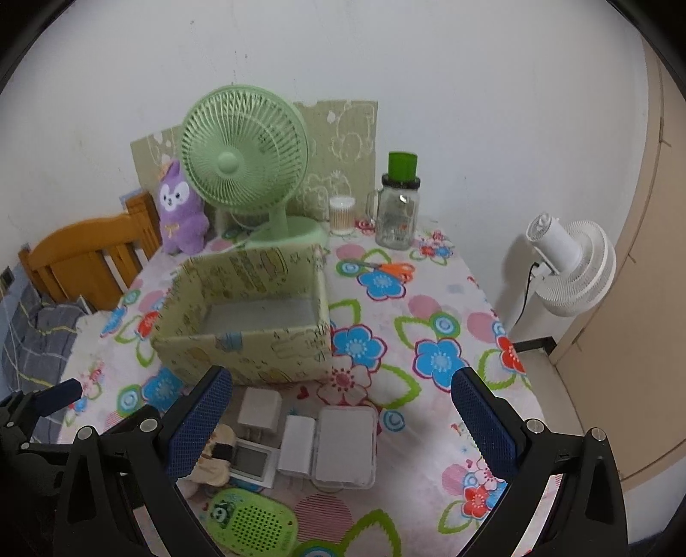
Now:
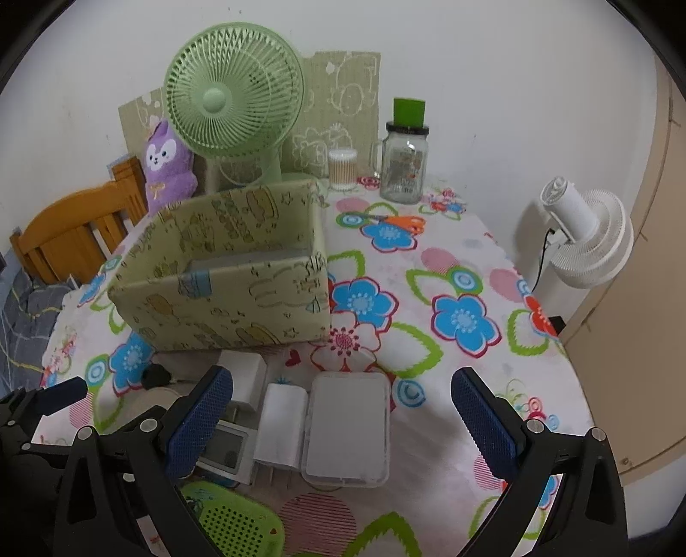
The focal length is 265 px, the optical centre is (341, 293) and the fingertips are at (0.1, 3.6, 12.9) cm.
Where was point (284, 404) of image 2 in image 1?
[299, 430]
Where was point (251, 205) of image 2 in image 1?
[264, 263]
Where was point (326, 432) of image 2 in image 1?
[329, 449]
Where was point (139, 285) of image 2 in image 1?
[181, 339]
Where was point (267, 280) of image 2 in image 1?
[286, 341]
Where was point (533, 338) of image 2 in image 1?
[501, 374]
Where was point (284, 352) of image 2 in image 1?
[295, 388]
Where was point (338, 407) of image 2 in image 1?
[338, 431]
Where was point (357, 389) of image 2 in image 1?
[353, 417]
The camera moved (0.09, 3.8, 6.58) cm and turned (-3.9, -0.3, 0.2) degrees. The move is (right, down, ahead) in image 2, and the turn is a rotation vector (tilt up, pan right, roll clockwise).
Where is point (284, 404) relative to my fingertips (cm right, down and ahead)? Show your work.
Match in image 1: (299, 430)
Lens distortion: noticeable, but triangulation still works here
Without the rotation = (299, 430) rotated by (3.9, 0.3, -0.2) degrees = (302, 408)
Disparity in x = 302 − 284 = 18 px
Pixels from centre = 302 − 341 = -39 px
Depth = (focal length × move right − pixels from centre × move ahead) ÷ disparity = (265 × 0.09 − (-39) × 6.58) ÷ 18 = (23.85 − (-256.62)) ÷ 18 = 280.47 ÷ 18 = 15.6 cm
Right of the camera ≈ -3.6 cm
Down from the camera ≈ 7.1 cm
Offset = (right, down, depth) − fingertips = (-3.6, 7.1, 15.6) − (0.1, 3.6, 12.9) = (-3.7, 3.5, 2.7) cm
Would closing now pinch that exact spot? no
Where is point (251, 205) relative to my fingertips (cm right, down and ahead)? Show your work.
Match in image 1: (264, 263)
Lens distortion: too large to triangulate
Estimated depth ≈ 29.1 cm
Right of the camera ≈ -10.6 cm
Down from the camera ≈ -10.4 cm
Offset = (right, down, depth) − fingertips = (-10.6, -10.4, 29.1) − (0.1, 3.6, 12.9) = (-10.7, -14.0, 16.2) cm
Would closing now pinch that exact spot? no
